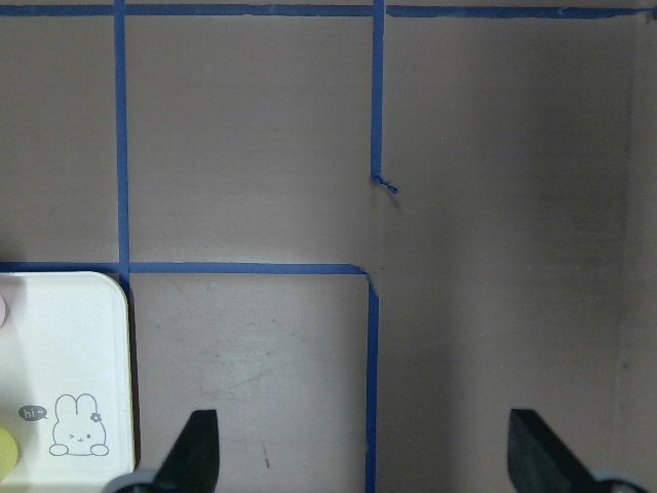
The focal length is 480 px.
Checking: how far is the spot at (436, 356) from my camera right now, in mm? Approx. 464 mm.
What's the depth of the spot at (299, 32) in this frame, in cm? Approx. 44.3 cm.
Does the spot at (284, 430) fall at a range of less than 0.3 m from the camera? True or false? False.
